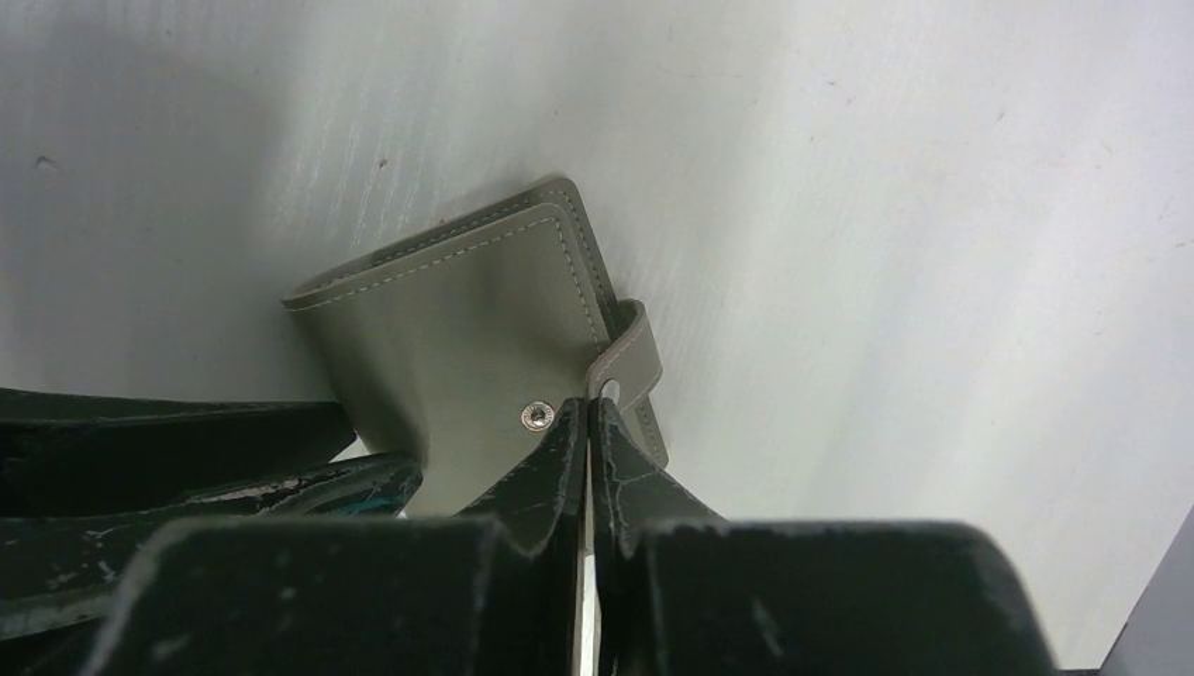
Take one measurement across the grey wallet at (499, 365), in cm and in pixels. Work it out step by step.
Real span ≈ 8.1 cm
Edges: (353, 425), (643, 308)
Apparent span = √((643 - 353)² + (425 - 308)²) = 313 px
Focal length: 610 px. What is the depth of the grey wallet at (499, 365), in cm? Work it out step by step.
Distance = focal length × real span / apparent span = 610 × 8.1 / 313 = 15.8 cm
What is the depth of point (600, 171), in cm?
17.5
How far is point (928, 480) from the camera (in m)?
0.269
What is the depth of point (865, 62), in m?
0.193
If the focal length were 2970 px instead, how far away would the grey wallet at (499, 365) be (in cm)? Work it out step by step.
Distance = focal length × real span / apparent span = 2970 × 8.1 / 313 = 76.9 cm
